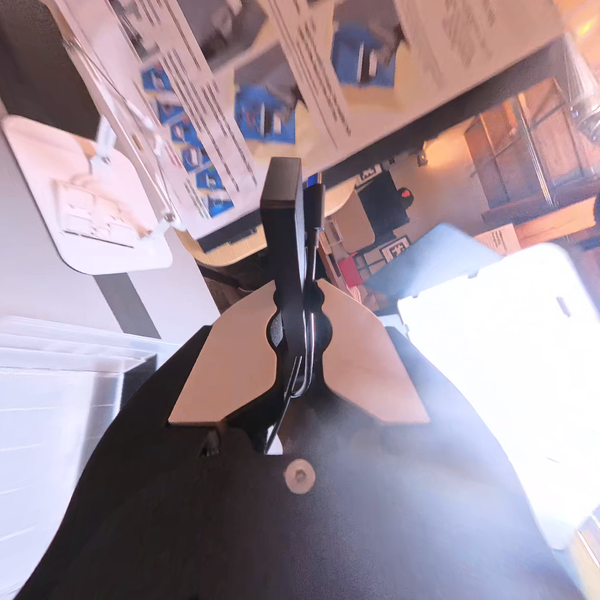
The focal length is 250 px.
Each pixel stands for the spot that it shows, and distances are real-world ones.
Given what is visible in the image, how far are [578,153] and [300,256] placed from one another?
458.2 cm

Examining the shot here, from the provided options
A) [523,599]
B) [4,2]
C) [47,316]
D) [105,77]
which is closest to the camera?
[523,599]

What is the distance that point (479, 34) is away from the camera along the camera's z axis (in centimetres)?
25.3

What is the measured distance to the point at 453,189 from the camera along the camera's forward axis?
4.455 metres

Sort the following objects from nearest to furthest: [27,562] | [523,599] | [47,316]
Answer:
[523,599], [27,562], [47,316]

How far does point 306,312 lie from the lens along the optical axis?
0.132 meters

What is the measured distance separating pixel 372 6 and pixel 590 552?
636.0 cm

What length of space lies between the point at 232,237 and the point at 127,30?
23.3cm

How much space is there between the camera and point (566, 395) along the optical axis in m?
0.218

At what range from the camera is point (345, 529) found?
1.69 inches

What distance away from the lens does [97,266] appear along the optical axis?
35.4 cm

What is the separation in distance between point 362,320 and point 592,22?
3.376m

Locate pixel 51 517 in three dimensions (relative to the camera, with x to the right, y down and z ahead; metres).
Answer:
(-0.239, 0.210, 0.243)

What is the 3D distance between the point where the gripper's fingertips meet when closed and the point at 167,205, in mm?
237

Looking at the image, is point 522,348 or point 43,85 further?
point 43,85

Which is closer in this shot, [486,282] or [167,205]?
[486,282]

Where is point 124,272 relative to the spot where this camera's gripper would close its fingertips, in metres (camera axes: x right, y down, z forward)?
(-0.271, -0.034, 0.245)

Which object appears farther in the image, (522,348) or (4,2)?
(4,2)

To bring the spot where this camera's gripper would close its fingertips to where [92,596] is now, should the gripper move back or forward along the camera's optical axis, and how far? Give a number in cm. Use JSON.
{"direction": "back", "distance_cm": 10.8}

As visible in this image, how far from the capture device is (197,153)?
0.292 metres

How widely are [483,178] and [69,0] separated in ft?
18.498

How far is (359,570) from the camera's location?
0.039 m

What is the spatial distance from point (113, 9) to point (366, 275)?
2604 mm

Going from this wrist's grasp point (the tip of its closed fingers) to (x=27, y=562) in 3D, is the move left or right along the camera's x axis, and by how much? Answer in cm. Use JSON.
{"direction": "left", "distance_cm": 24.0}

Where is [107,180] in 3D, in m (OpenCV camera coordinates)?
(-0.313, -0.195, 0.410)

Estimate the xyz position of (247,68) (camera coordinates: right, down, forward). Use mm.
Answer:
(-57, -251, 273)

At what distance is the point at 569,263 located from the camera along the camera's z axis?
19.8cm
